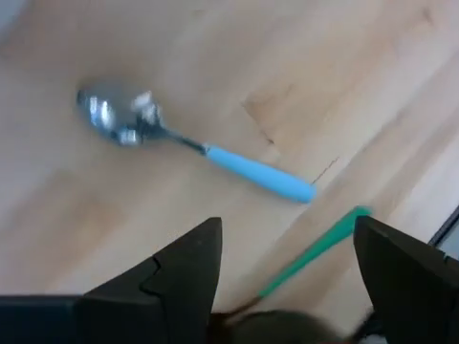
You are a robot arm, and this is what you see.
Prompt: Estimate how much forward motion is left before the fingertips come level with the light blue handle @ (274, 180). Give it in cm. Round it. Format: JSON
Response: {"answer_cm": 9}

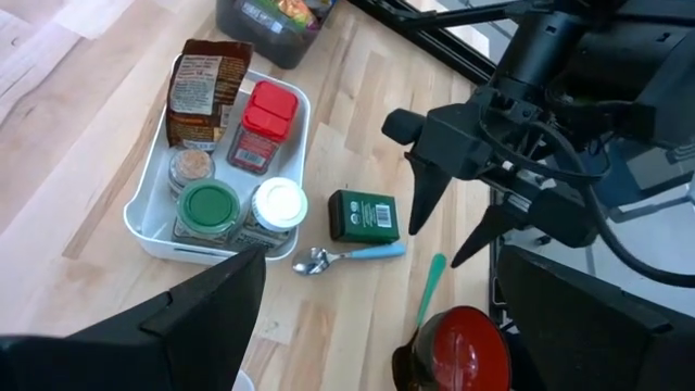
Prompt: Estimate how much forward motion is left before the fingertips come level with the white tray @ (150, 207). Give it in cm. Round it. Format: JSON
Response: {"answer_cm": 22}

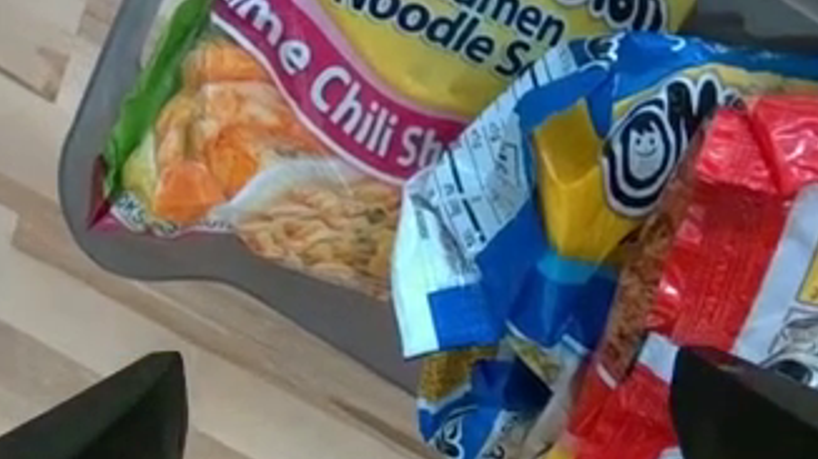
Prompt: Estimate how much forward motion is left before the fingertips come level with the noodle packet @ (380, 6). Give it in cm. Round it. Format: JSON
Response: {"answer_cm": 7}

